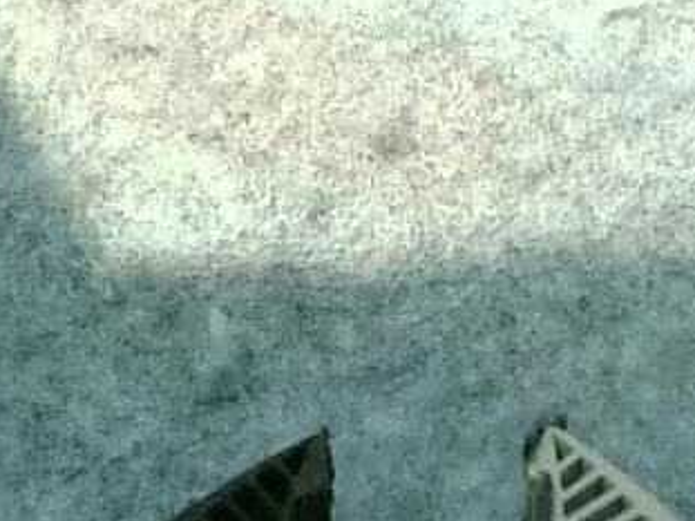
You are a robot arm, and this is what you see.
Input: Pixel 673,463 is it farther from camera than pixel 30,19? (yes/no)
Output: no
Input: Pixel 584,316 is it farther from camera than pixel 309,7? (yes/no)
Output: no
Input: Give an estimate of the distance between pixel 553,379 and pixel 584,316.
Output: roughly 1.0 centimeters
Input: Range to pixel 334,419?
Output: roughly 15.3 centimeters
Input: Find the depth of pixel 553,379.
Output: roughly 14.6 centimeters
